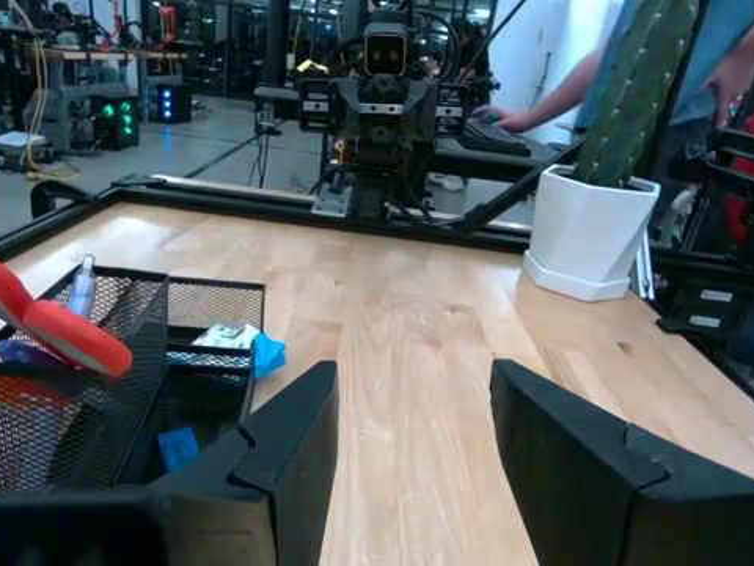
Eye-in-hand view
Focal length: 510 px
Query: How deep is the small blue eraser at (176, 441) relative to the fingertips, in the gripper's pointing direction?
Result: 6.1 in.
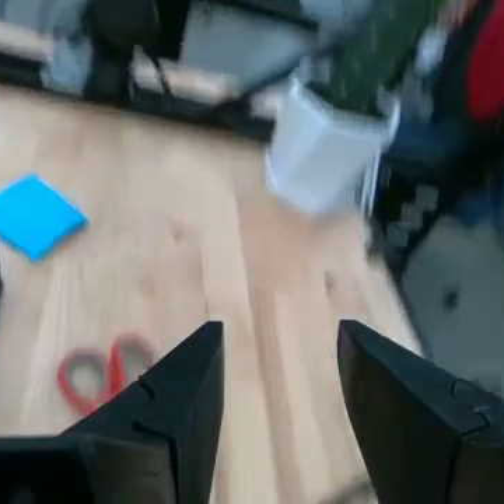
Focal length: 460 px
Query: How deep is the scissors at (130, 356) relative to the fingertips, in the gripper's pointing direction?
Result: 8.7 in.
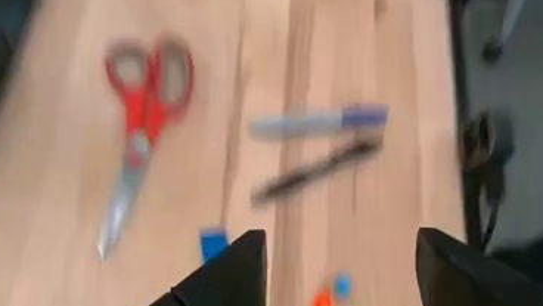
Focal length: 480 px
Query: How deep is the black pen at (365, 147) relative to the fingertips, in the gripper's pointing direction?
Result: 13.1 in.
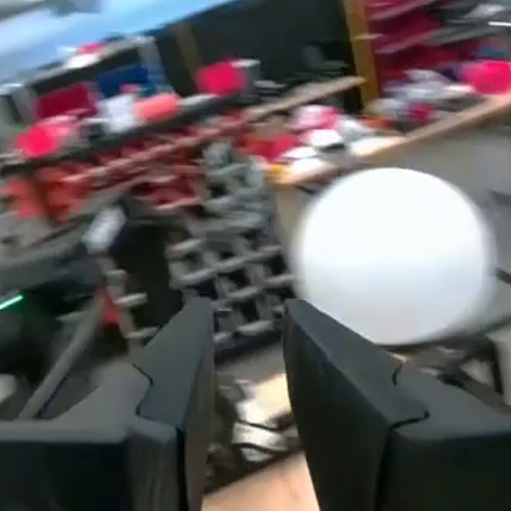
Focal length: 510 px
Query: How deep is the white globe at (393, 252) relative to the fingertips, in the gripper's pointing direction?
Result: 13.7 in.
